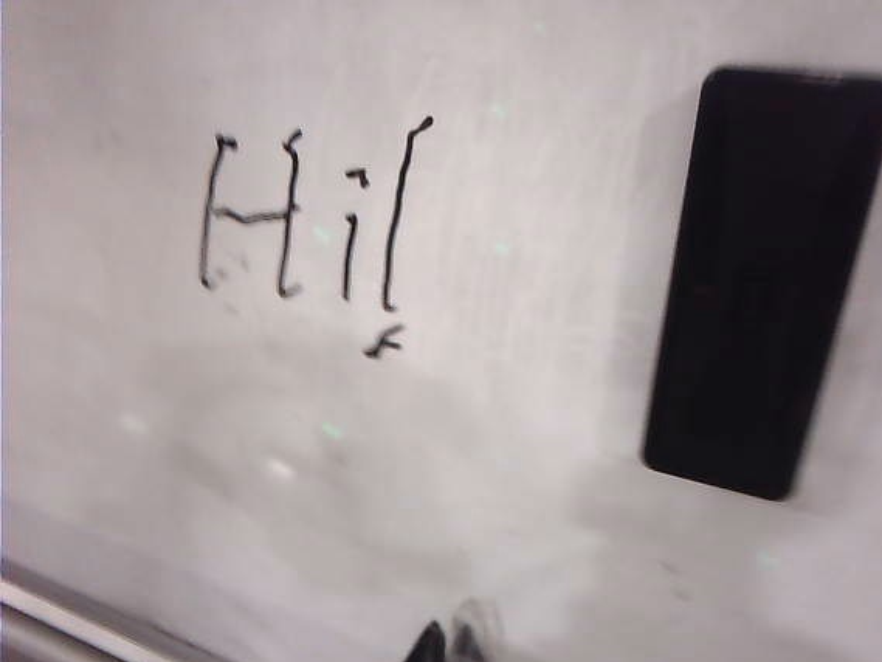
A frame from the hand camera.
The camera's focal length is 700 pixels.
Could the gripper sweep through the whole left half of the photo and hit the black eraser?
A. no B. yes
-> A
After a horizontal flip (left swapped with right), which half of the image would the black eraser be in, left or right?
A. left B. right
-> A
